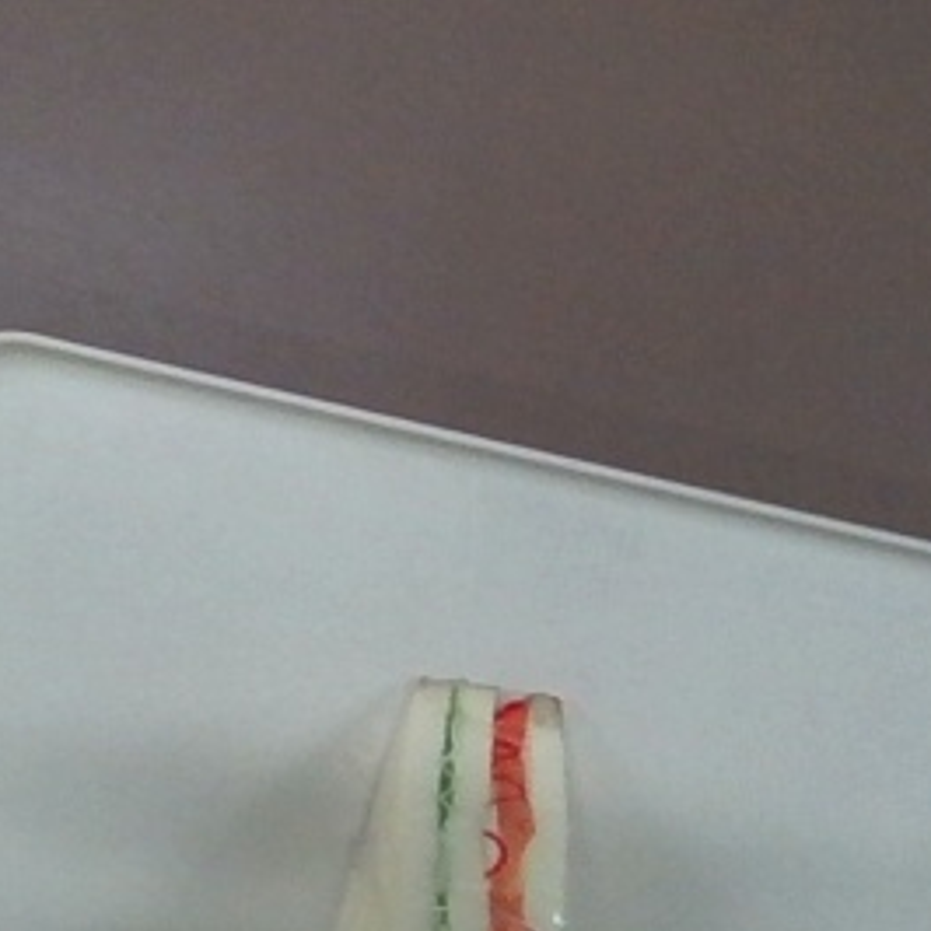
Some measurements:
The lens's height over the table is 16.8 inches.
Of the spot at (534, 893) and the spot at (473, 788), the spot at (473, 788) is lower.
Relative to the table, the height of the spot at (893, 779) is 0.0 inches.
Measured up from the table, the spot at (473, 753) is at 1.1 inches.
